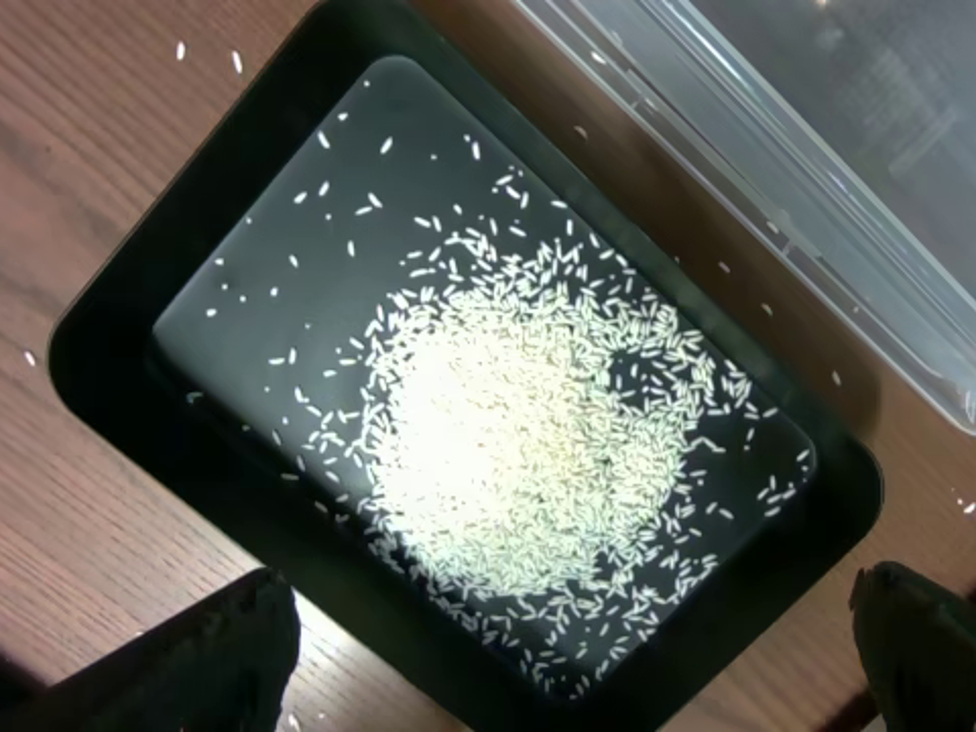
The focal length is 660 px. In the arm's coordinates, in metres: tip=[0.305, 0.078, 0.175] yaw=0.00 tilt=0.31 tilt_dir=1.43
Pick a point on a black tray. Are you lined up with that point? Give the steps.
Black tray: at (133, 346)
Spot straight below the gripper: (548, 380)
Error right in the picture ~ -0.168 m
Error up in the picture ~ 0.014 m
Picture right, in the arm's axes = (cos(yaw), sin(yaw)) = (cos(0.00), sin(0.00)) = (1.000, 0.000)
Picture up, in the arm's axes = (-sin(yaw), cos(yaw)) = (0.000, 1.000)
Move = error right * picture right + error up * picture up = -0.168 * (1.000, 0.000) + 0.014 * (0.000, 1.000) = (-0.168, 0.014) m
Goal = tip + move = (0.305, 0.078) + (-0.168, 0.014) = (0.137, 0.092) m
Distance to move = sqrt((-0.168)**2 + 0.014**2) = 0.169 m
Lined up (within 0.02 m)? 0.169 >= 0.02, so no
